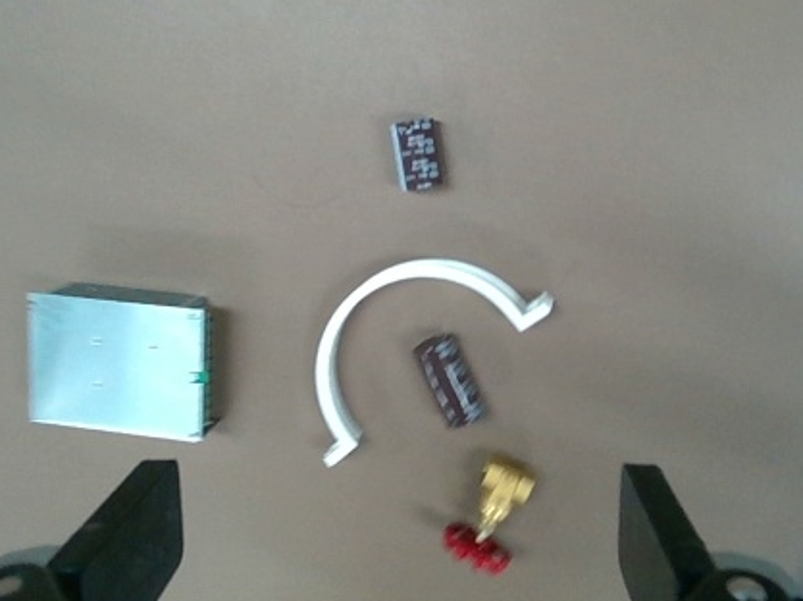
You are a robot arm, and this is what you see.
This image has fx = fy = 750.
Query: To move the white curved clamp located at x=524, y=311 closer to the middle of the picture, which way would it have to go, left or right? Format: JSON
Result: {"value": "left"}
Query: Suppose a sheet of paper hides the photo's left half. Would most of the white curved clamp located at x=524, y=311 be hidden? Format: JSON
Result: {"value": "no"}
